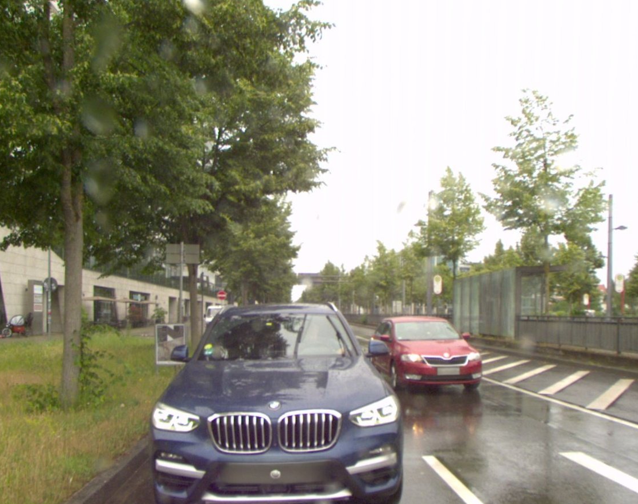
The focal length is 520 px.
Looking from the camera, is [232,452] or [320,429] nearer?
[232,452]

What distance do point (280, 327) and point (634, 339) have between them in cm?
1086

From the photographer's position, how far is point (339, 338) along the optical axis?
5098 millimetres

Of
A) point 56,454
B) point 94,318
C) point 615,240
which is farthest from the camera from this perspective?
point 94,318

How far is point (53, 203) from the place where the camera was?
679cm

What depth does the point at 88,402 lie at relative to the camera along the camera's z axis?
23.1ft

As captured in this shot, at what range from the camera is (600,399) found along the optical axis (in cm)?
960

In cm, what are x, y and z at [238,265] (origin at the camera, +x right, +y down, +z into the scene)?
(-601, 113, 3789)

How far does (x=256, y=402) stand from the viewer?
3.76 meters

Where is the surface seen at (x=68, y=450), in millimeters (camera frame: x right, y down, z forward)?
(-2654, 2076, 5128)

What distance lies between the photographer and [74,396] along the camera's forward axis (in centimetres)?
682

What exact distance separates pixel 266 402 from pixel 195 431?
624 mm

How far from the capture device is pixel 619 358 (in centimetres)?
1302

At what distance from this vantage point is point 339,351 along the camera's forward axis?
195 inches

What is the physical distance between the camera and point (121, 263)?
18.2 meters

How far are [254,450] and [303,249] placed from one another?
33987 millimetres

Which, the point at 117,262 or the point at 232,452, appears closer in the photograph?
the point at 232,452

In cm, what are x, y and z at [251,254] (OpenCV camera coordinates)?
(-450, 26, 3397)

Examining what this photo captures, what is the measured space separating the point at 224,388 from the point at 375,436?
4.28ft

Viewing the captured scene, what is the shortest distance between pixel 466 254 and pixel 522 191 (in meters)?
8.95

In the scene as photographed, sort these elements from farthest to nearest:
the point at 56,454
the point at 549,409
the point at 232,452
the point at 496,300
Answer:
the point at 496,300 → the point at 549,409 → the point at 56,454 → the point at 232,452

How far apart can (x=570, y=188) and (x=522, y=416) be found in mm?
12132

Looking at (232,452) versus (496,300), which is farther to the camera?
(496,300)
